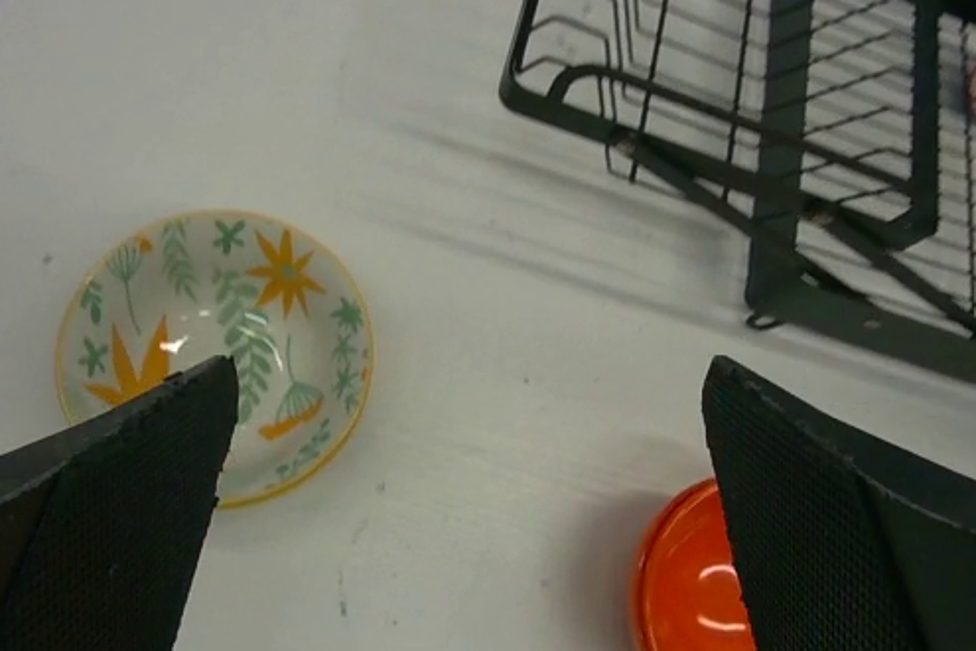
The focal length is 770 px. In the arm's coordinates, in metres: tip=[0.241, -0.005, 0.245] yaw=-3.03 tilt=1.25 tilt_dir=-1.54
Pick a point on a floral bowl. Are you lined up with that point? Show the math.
Floral bowl: pixel (204, 285)
Where the gripper would land, going straight down: (357, 523)
Offset right in the picture: about -0.079 m
Offset up in the picture: about 0.097 m
Picture right, in the arm's axes = (cos(yaw), sin(yaw)) = (cos(-3.03), sin(-3.03)) = (-0.994, -0.111)
Picture up, in the arm's axes = (-sin(yaw), cos(yaw)) = (0.111, -0.994)
Move = offset right * picture right + offset up * picture up = -0.079 * (-0.994, -0.111) + 0.097 * (0.111, -0.994) = (0.089, -0.088) m
Target = tip + move = (0.241, -0.005) + (0.089, -0.088) = (0.330, -0.093) m
Length of the move = sqrt(0.089^2 + (-0.088)^2) = 0.125 m
Lined up (within 0.02 m)? 0.125 >= 0.02, so no
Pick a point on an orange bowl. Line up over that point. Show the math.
Orange bowl: pixel (691, 622)
Where the gripper would land, going straight down: (357, 523)
Offset right in the picture: about 0.152 m
Offset up in the picture: about -0.044 m
Picture right, in the arm's axes = (cos(yaw), sin(yaw)) = (cos(-3.03), sin(-3.03)) = (-0.994, -0.111)
Picture up, in the arm's axes = (-sin(yaw), cos(yaw)) = (0.111, -0.994)
Move = offset right * picture right + offset up * picture up = 0.152 * (-0.994, -0.111) + (-0.044) * (0.111, -0.994) = (-0.156, 0.027) m
Target = tip + move = (0.241, -0.005) + (-0.156, 0.027) = (0.085, 0.022) m
Length of the move = sqrt((-0.156)^2 + 0.027^2) = 0.158 m
Lined up before the move (within 0.02 m)? 0.158 >= 0.02, so no
